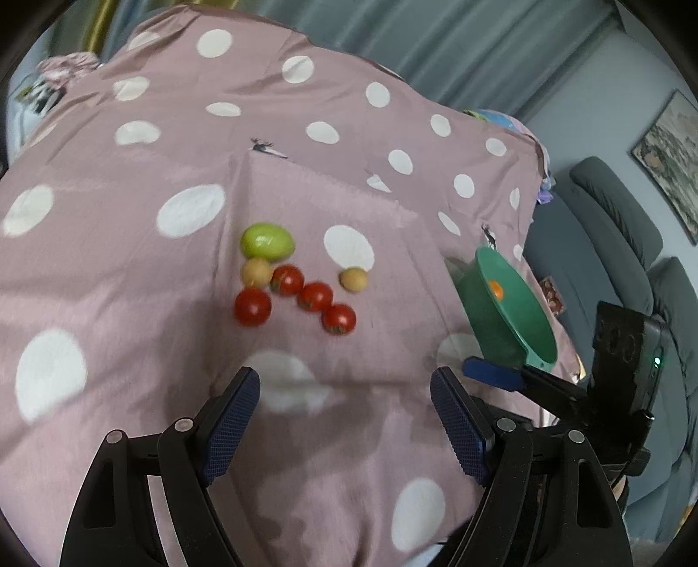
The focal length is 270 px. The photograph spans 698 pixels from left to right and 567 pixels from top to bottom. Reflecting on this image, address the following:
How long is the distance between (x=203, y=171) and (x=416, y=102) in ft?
1.928

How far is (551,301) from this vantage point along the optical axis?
652 mm

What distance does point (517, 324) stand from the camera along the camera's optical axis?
0.405m

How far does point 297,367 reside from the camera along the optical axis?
19.9 cm

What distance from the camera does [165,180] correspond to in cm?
21.3

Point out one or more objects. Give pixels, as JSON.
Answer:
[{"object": "grey sofa", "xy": [611, 227]}]

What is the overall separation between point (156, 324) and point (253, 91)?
0.498 metres

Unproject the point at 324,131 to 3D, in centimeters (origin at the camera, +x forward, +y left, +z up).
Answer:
(46.5, 4.5, 33.4)

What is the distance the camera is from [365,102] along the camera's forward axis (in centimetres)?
49.2

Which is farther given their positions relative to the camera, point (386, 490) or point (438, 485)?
point (438, 485)

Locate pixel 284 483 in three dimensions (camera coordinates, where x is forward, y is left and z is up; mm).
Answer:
(127, 37, -109)

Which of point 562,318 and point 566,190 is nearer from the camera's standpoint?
point 562,318

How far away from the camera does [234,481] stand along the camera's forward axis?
11.4cm

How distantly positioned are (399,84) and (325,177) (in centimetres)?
45.2

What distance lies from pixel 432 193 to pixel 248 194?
464 mm

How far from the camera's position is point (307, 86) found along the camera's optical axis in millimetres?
429

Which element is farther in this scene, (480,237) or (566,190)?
(566,190)

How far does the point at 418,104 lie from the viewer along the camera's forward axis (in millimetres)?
548
